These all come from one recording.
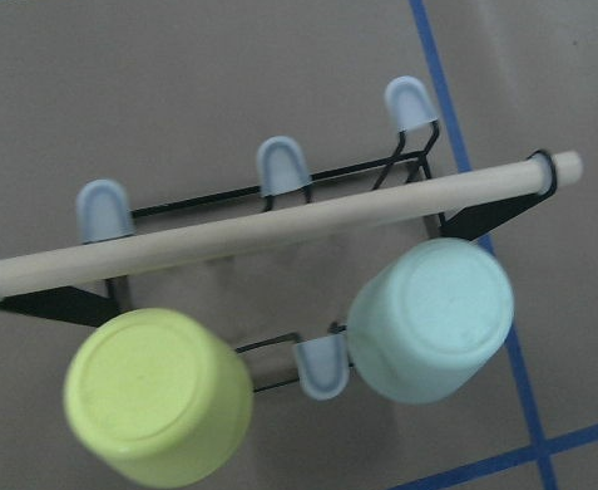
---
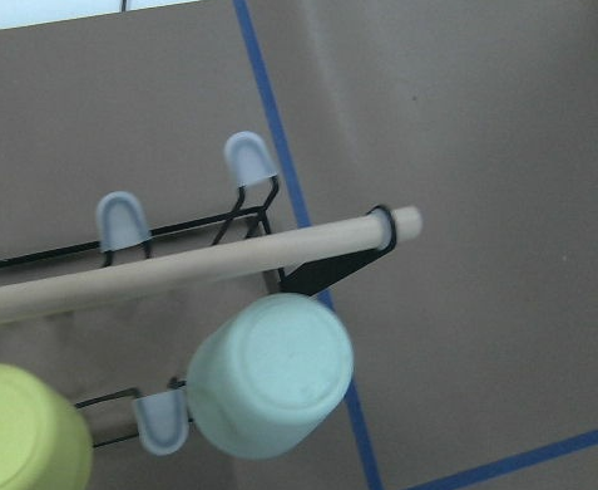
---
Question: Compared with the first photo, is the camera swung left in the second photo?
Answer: no

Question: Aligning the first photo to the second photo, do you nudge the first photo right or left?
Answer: left

